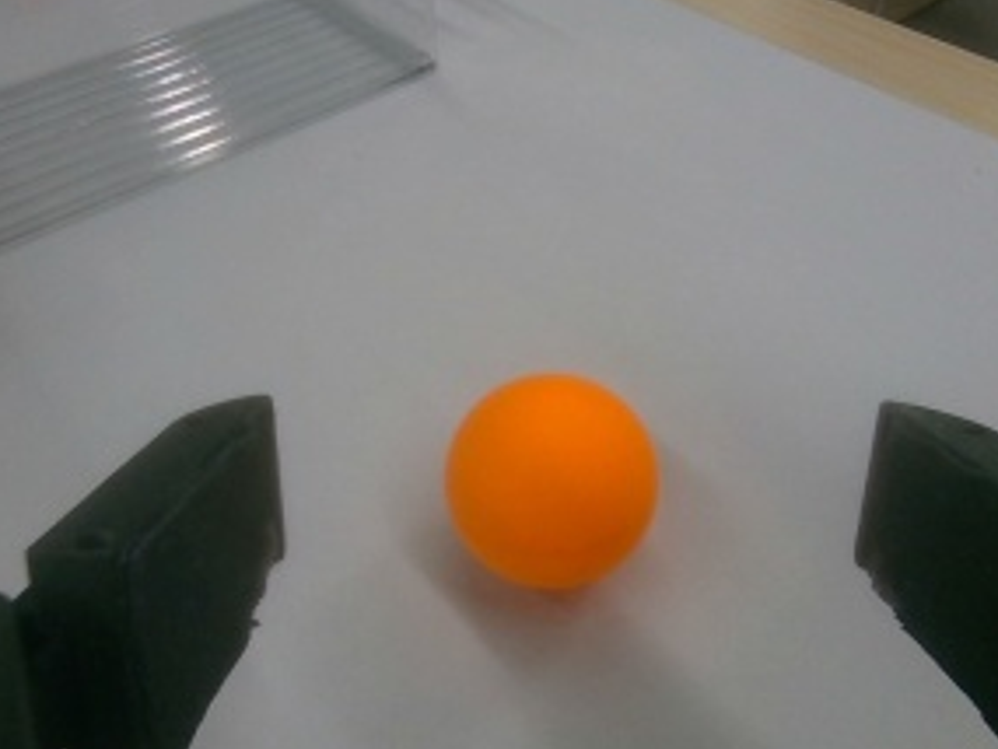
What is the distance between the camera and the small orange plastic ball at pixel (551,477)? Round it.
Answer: 13 cm
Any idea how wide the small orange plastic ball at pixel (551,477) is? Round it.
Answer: 4 cm
